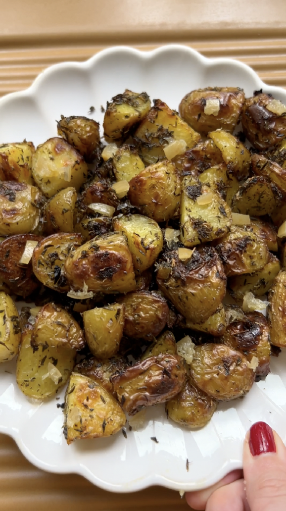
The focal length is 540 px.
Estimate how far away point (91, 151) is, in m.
0.33
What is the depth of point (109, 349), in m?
0.28
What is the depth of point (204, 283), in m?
0.28
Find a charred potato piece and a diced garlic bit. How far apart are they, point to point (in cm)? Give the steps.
Charred potato piece: pixel (149, 382), depth ≈ 27.5 cm
Diced garlic bit: pixel (186, 348), depth ≈ 29.6 cm
Gap across the image ≈ 2.4 cm
Depth gap = 29.6 − 27.5 = 2.1 cm
Straight-line distance = √(gap across the image² + depth gap²) = √(2.4² + 2.1²) = 3.2 cm
